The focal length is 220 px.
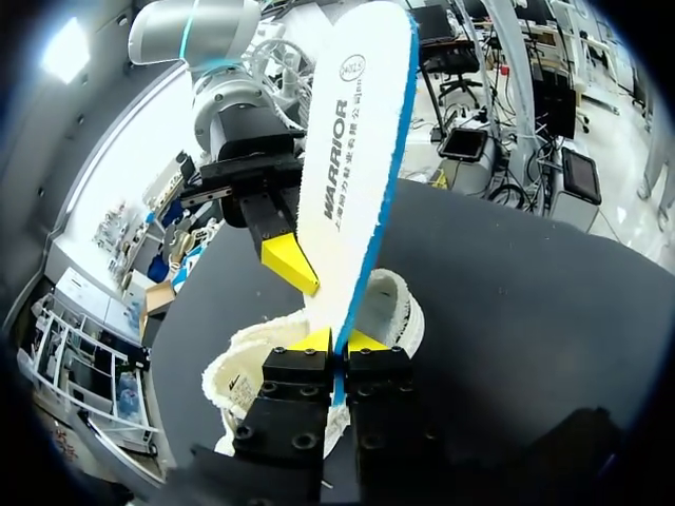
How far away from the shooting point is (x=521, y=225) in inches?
6.81

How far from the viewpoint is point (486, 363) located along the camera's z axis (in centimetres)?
13.3

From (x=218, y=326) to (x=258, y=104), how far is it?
33.4 cm

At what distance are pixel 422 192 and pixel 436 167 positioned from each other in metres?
1.317

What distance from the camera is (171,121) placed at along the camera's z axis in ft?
9.193

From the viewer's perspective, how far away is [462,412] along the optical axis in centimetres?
11.9

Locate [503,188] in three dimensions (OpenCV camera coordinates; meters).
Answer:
(0.787, -0.285, 0.834)

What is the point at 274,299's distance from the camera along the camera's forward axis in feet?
0.940

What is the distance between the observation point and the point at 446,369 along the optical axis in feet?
0.485

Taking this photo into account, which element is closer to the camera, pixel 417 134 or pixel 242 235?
pixel 242 235

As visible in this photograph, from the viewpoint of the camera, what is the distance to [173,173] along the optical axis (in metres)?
3.271

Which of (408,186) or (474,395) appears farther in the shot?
(408,186)

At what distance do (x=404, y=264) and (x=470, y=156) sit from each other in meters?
0.831

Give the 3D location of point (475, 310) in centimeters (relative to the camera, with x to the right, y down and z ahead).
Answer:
(11.7, 5.5, 16.2)

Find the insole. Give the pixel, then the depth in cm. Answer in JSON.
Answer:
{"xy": [353, 138], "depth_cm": 6.8}

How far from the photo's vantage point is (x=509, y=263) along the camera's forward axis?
0.164m

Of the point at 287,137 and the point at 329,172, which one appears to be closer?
the point at 329,172

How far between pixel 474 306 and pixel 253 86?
11.99 inches
